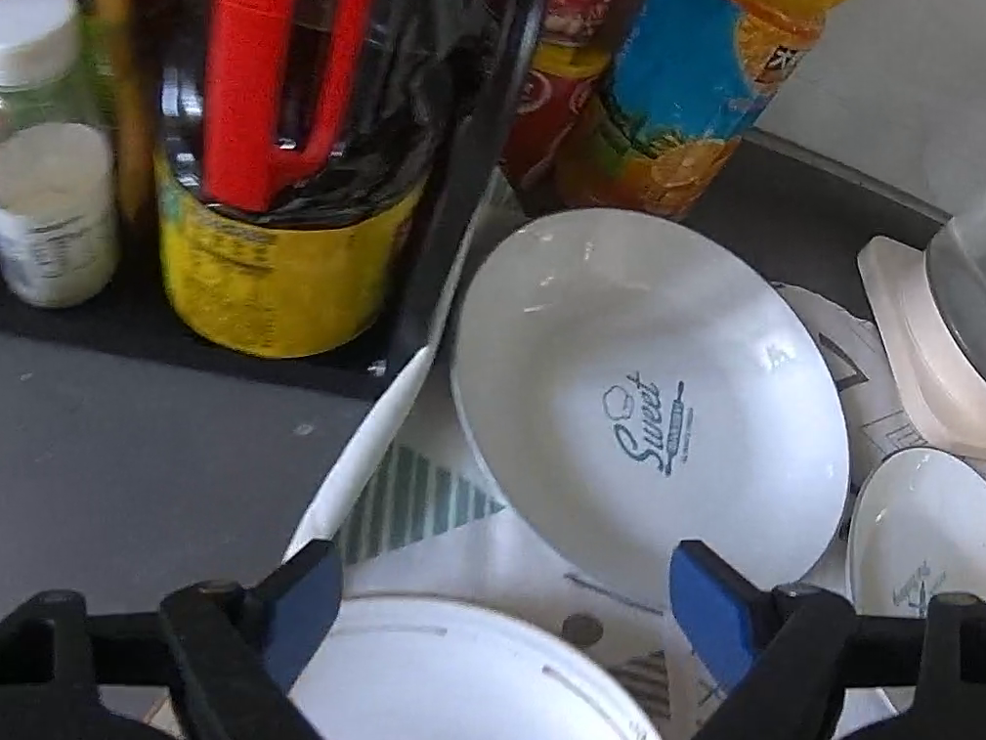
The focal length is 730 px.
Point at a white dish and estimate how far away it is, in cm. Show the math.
Pixel: (643, 395)
Endpoints: (495, 250), (810, 566)
Size in pixels = √((810 − 495)² + (566 − 250)²) = 446 px
Actual size ≈ 19.8 cm
Depth = focal length × actual size / size in pixels = 730 × 19.8 / 446 = 32.4 cm
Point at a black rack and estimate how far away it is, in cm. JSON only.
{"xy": [431, 249], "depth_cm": 22.0}
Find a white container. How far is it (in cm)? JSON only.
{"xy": [46, 188], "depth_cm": 22.0}
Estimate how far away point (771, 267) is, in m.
0.424
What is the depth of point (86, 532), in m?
0.238
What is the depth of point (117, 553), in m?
0.239
